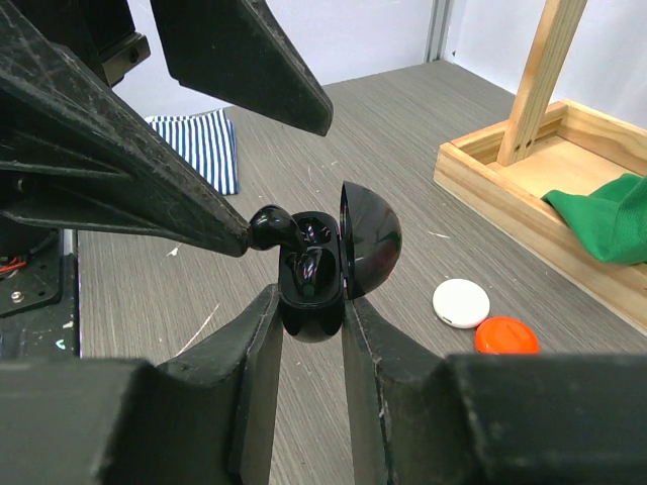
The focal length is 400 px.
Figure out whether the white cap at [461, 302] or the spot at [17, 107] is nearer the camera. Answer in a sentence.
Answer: Of the spot at [17, 107] and the white cap at [461, 302], the shallower in depth is the spot at [17, 107].
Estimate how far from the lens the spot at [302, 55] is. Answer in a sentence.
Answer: The spot at [302, 55] sits 73.3 cm from the camera.
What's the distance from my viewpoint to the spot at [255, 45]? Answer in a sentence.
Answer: The camera is separated from the spot at [255, 45] by 14.2 cm.
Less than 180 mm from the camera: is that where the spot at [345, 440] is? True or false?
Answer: False
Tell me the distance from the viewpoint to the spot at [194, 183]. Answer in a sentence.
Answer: The z-distance from the camera to the spot at [194, 183] is 10.7 cm.
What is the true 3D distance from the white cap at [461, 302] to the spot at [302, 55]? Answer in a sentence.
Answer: Going straight from the white cap at [461, 302] to the spot at [302, 55] covers 57.7 cm.
